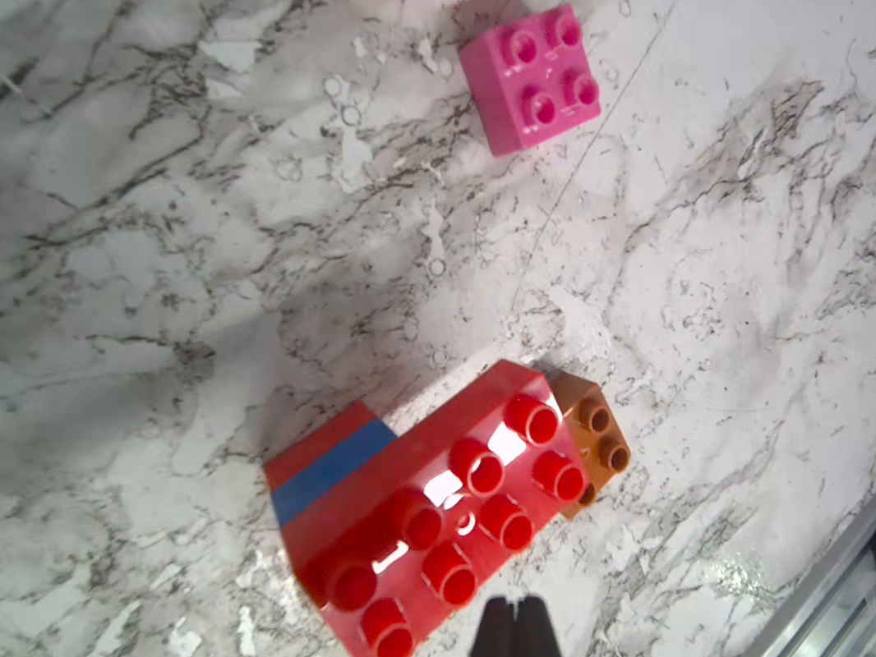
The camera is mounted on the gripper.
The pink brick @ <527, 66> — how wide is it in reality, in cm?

The real-world width of the pink brick @ <527, 66> is close to 3.5 centimeters.

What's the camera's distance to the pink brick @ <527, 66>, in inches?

Seen from the camera, the pink brick @ <527, 66> lies at a depth of 5.9 inches.

